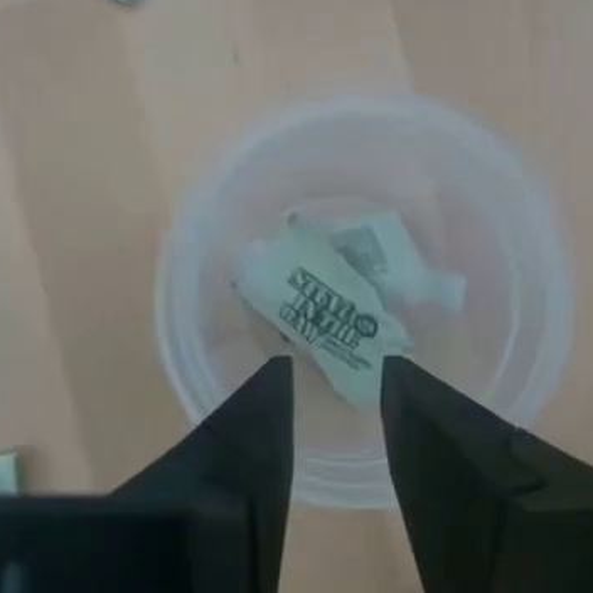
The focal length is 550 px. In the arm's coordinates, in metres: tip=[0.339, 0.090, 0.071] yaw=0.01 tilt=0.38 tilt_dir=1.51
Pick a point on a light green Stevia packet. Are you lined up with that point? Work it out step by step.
Light green Stevia packet: at (300, 283)
Going straight down, the gripper lands at: (303, 349)
Error right in the picture: about -0.002 m
Error up in the picture: about 0.021 m
Picture right, in the arm's axes = (cos(yaw), sin(yaw)) = (cos(0.01), sin(0.01)) = (1.000, 0.010)
Picture up, in the arm's axes = (-sin(yaw), cos(yaw)) = (-0.010, 1.000)
Move = error right * picture right + error up * picture up = -0.002 * (1.000, 0.010) + 0.021 * (-0.010, 1.000) = (-0.002, 0.021) m
New position = tip + move = (0.339, 0.090) + (-0.002, 0.021) = (0.337, 0.111) m
Length of the move = sqrt((-0.002)^2 + 0.021^2) = 0.021 m
Lined up (within 0.02 m)? 0.021 >= 0.02, so no
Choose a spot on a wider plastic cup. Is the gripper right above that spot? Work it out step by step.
Wider plastic cup: at (349, 172)
Going straight down, the gripper lands at: (303, 349)
Error right in the picture: about 0.016 m
Error up in the picture: about 0.060 m
Picture right, in the arm's axes = (cos(yaw), sin(yaw)) = (cos(0.01), sin(0.01)) = (1.000, 0.010)
Picture up, in the arm's axes = (-sin(yaw), cos(yaw)) = (-0.010, 1.000)
Move = error right * picture right + error up * picture up = 0.016 * (1.000, 0.010) + 0.060 * (-0.010, 1.000) = (0.015, 0.060) m
New position = tip + move = (0.339, 0.090) + (0.015, 0.060) = (0.354, 0.150) m
Length of the move = sqrt(0.015^2 + 0.060^2) = 0.062 m
Lined up (within 0.02 m)? 0.062 >= 0.02, so no
